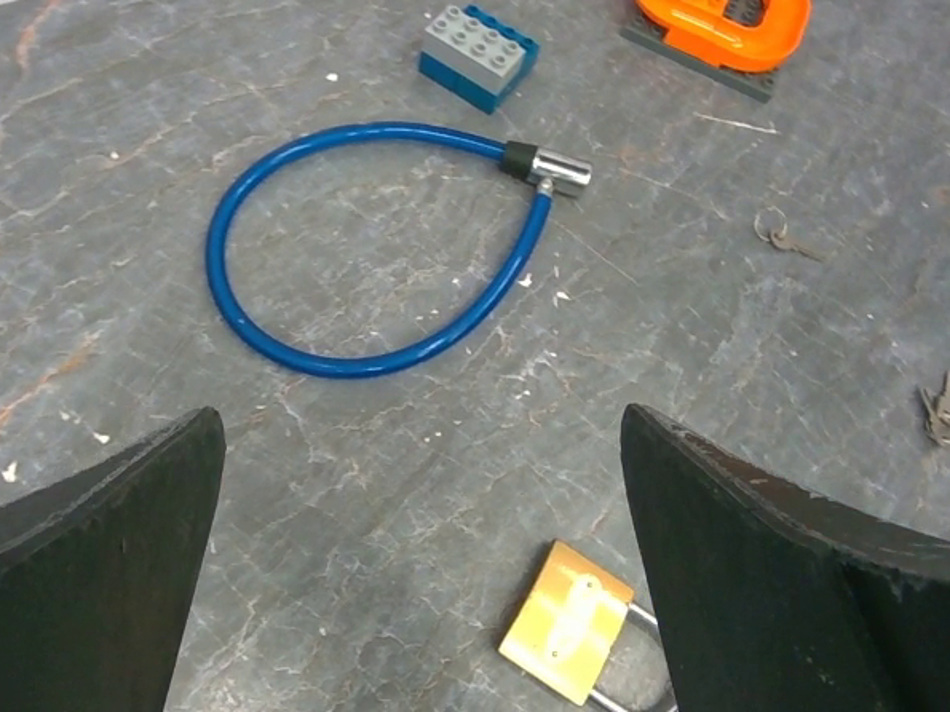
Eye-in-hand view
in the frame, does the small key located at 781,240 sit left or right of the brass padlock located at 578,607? right
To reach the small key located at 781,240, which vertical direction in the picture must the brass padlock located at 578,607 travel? up
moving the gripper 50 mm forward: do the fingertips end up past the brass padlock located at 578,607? yes
